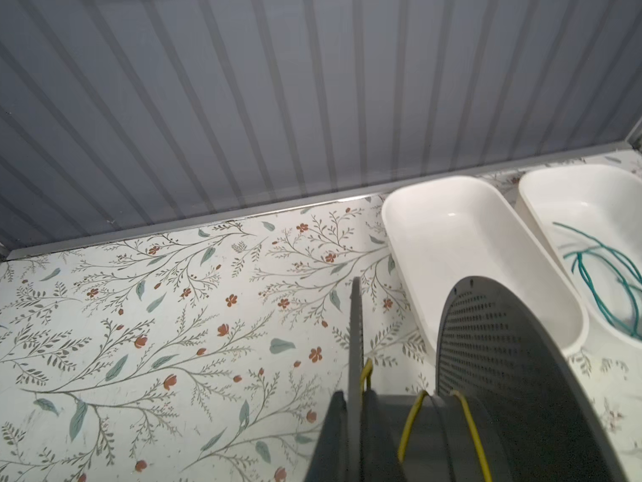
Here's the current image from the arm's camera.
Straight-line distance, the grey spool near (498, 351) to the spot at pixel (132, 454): 14.7 in.
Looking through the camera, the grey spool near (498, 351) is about 4.1 in away.
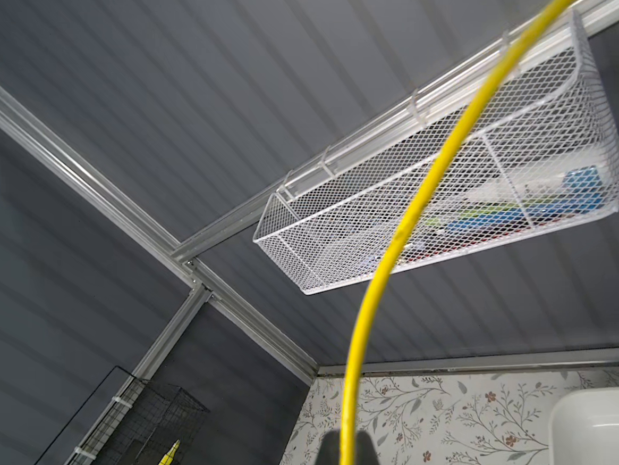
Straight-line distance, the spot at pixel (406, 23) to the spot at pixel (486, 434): 22.1 in.
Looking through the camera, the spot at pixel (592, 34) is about 10.5 in away.
